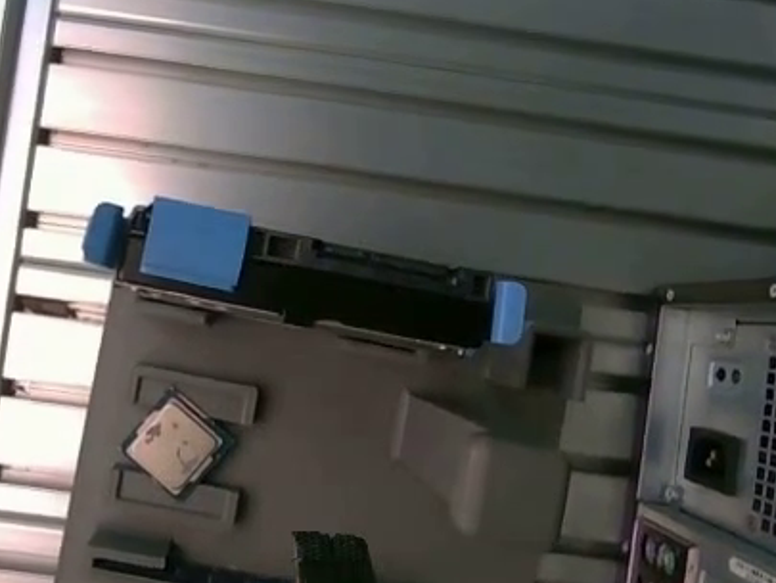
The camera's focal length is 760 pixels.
Prompt: How wide does the square chip measure?
Options: 0.7 inches | 1.4 inches
Response: 1.4 inches

Prompt: Of the two, the square chip and the disk, which one is farther back?
Options: the disk | the square chip
Response: the square chip

Prompt: How far away does the grey holder block sit from the point where this was shot?
Options: 12.9 inches | 8.5 inches
Response: 8.5 inches

